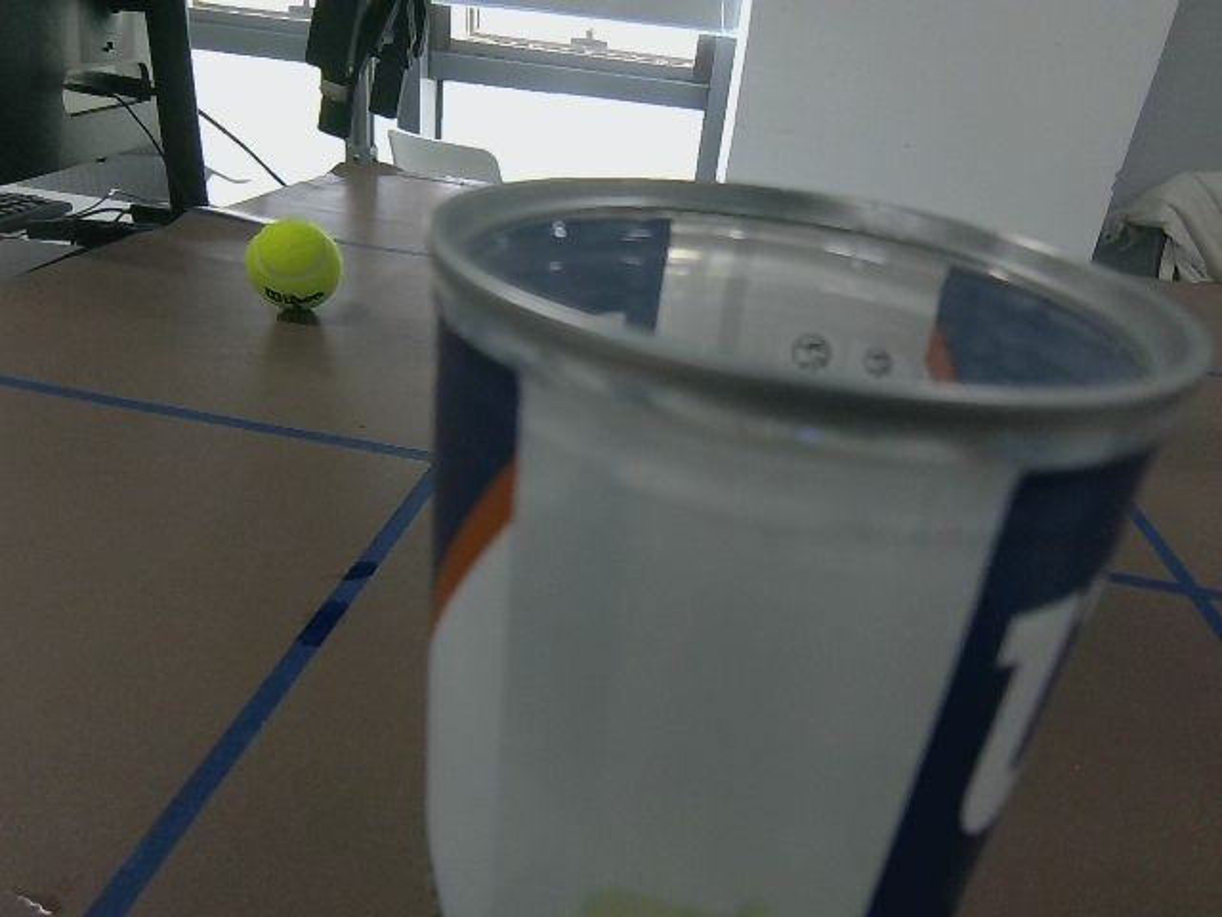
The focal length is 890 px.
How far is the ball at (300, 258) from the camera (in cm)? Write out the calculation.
Actual size ≈ 6.6 cm
Edge pixels: (262, 297), (325, 233)
Size in pixels = √((325 − 262)² + (297 − 233)²) = 90 px
Depth = focal length × actual size / size in pixels = 890 × 6.6 / 90 = 65.3 cm
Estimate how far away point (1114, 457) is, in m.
0.091
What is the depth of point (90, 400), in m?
0.510
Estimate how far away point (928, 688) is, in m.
0.091
